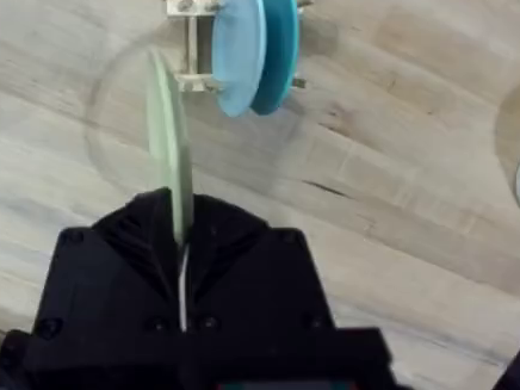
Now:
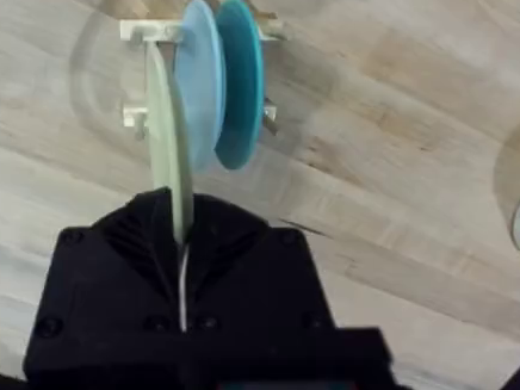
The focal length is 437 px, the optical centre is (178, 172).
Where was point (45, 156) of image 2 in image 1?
[97, 122]
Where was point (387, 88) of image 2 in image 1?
[394, 58]
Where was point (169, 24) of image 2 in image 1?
[208, 0]
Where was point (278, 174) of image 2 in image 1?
[302, 138]
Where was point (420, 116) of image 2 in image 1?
[425, 83]
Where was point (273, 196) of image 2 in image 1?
[298, 158]
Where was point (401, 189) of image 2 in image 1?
[412, 151]
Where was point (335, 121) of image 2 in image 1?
[351, 88]
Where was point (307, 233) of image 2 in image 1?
[330, 195]
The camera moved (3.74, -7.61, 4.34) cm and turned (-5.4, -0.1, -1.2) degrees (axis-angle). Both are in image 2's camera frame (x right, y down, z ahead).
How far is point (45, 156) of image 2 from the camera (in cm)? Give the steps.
Match in image 1: (97, 122)
Lens distortion: small
Corrected for the turn = (97, 122) rotated by (5.4, 0.1, 1.2) degrees = (98, 78)
Disparity in y = 78 - 156 = -78 px
Pixels from centre = 78 - 172 = -94 px
Depth = (focal length × move down - pixels from centre × move ahead) / disparity = (437 × (-7.61) - (-94) × 4.34) / (-78) = (-3325.57 - (-407.96)) / (-78) = -2917.61 / (-78) = 37.4 cm
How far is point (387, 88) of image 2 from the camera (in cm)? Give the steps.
Match in image 1: (394, 58)
Lens distortion: small
Corrected for the turn = (394, 58) rotated by (5.4, 0.1, 1.2) degrees = (404, 17)
Disparity in y = 17 - 88 = -71 px
Pixels from centre = 17 - 172 = -155 px
Depth = (focal length × move down - pixels from centre × move ahead) / disparity = (437 × (-7.61) - (-155) × 4.34) / (-71) = (-3325.57 - (-672.7)) / (-71) = -2652.87 / (-71) = 37.4 cm
